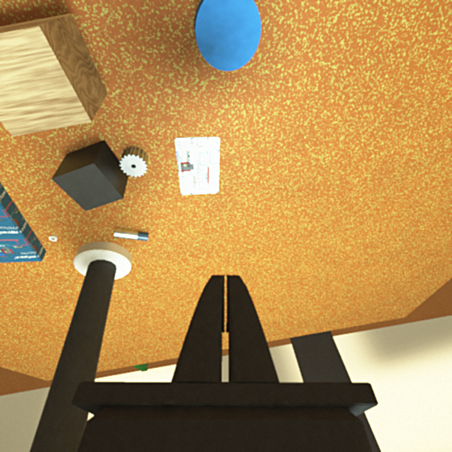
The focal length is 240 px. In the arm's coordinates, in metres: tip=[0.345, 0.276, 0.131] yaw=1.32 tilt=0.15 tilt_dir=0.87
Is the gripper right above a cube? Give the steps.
Cube: pixel (92, 176)
Spot straight below the gripper: (199, 107)
Gap right in the image ≈ -0.118 m
Gap up in the image ≈ -0.044 m
Image right, in the arm's axes = (cos(yaw), sin(yaw)) = (cos(1.32), sin(1.32)) = (0.248, 0.969)
Image up, in the arm's axes = (-sin(yaw), cos(yaw)) = (-0.969, 0.248)
Move = gap right × image right + gap up × image up = -0.118 × (0.248, 0.969) + (-0.044) × (-0.969, 0.248) = (0.013, -0.125) m
New position = tip + move = (0.345, 0.276) + (0.013, -0.125) = (0.358, 0.151) m
Length of the move = √(0.013² + (-0.125)²) = 0.126 m
Lined up (within 0.02 m)? 0.126 ≥ 0.02, so no
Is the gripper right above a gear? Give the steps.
Gear: pixel (134, 161)
Spot straight below the gripper: (199, 107)
Gap right in the image ≈ -0.080 m
Gap up in the image ≈ -0.047 m
Image right, in the arm's axes = (cos(yaw), sin(yaw)) = (cos(1.32), sin(1.32)) = (0.248, 0.969)
Image up, in the arm's axes = (-sin(yaw), cos(yaw)) = (-0.969, 0.248)
Move = gap right × image right + gap up × image up = -0.080 × (0.248, 0.969) + (-0.047) × (-0.969, 0.248) = (0.026, -0.089) m
New position = tip + move = (0.345, 0.276) + (0.026, -0.089) = (0.371, 0.187) m
Length of the move = √(0.026² + (-0.089)²) = 0.093 m
Lined up (within 0.02 m)? 0.093 ≥ 0.02, so no
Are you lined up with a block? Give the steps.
Block: pixel (47, 77)
Spot straight below the gripper: (199, 107)
Gap right in the image ≈ -0.107 m
Gap up in the image ≈ 0.052 m
Image right, in the arm's axes = (cos(yaw), sin(yaw)) = (cos(1.32), sin(1.32)) = (0.248, 0.969)
Image up, in the arm's axes = (-sin(yaw), cos(yaw)) = (-0.969, 0.248)
Move = gap right × image right + gap up × image up = -0.107 × (0.248, 0.969) + 0.052 × (-0.969, 0.248) = (-0.077, -0.091) m
New position = tip + move = (0.345, 0.276) + (-0.077, -0.091) = (0.268, 0.185) m
Length of the move = √((-0.077)² + (-0.091)²) = 0.119 m
Lined up (within 0.02 m)? 0.119 ≥ 0.02, so no
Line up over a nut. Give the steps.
Nut: pixel (53, 237)
Spot straight below the gripper: (199, 107)
Gap right in the image ≈ -0.238 m
Gap up in the image ≈ -0.176 m
Image right, in the arm's axes = (cos(yaw), sin(yaw)) = (cos(1.32), sin(1.32)) = (0.248, 0.969)
Image up, in the arm's axes = (-sin(yaw), cos(yaw)) = (-0.969, 0.248)
Move = gap right × image right + gap up × image up = -0.238 × (0.248, 0.969) + (-0.176) × (-0.969, 0.248) = (0.112, -0.274) m
New position = tip + move = (0.345, 0.276) + (0.112, -0.274) = (0.457, 0.002) m
Length of the move = √(0.112² + (-0.274)²) = 0.296 m
Lined up to begin with (within 0.02 m)? 0.296 ≥ 0.02, so no
